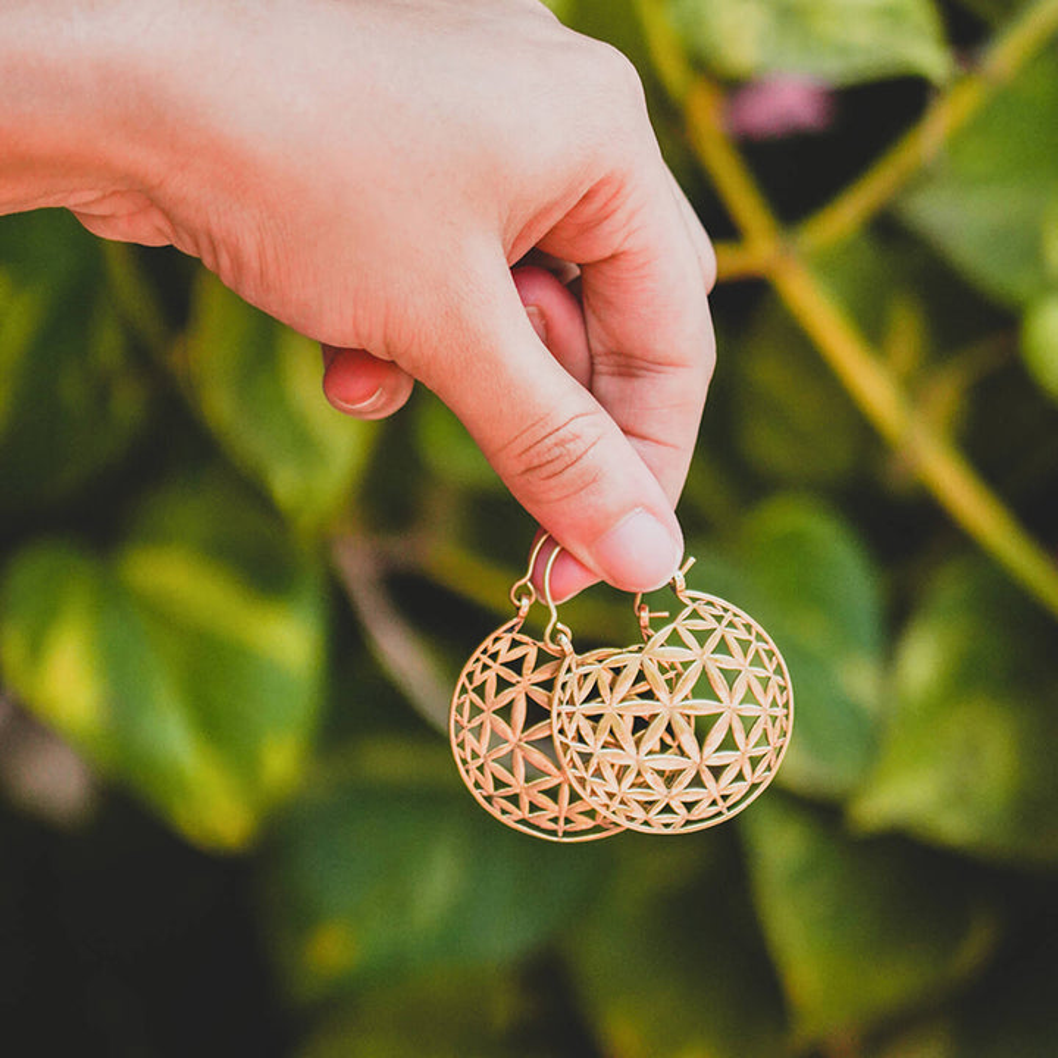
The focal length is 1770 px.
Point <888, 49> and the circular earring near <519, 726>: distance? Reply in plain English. It comes to 19.2cm.
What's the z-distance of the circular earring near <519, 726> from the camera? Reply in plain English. Close to 30.3cm.
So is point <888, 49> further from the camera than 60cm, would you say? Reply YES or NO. NO
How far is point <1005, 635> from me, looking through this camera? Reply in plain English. 42.6cm.
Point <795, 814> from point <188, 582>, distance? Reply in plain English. Around 15.5cm, point to point.
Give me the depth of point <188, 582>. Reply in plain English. About 42.1cm.
